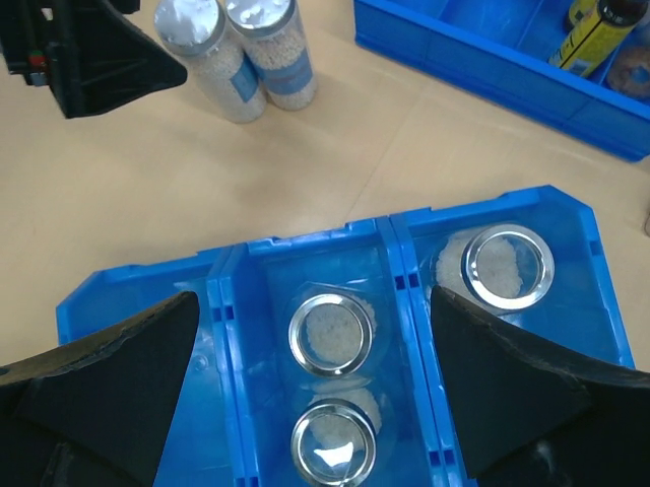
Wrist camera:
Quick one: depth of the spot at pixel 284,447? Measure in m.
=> Somewhere near 0.379 meters.
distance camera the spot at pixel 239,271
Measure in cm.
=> Maybe 35.4 centimeters.
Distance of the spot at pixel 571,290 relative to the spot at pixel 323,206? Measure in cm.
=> 25.1 centimeters
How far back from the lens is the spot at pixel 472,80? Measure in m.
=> Looks like 0.421 meters.
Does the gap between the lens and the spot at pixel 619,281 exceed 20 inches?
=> nope
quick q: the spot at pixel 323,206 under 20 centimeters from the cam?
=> nope
